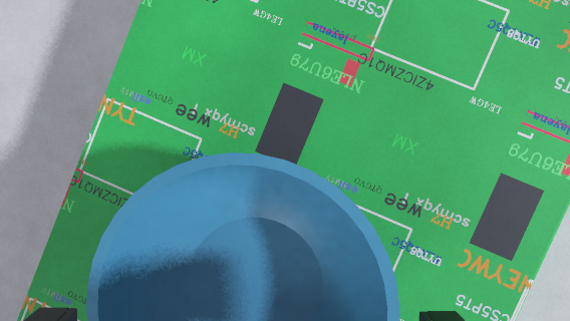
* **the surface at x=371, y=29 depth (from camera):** 0.166 meters.
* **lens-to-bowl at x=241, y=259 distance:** 0.169 meters.
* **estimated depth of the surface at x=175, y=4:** 0.172 meters.
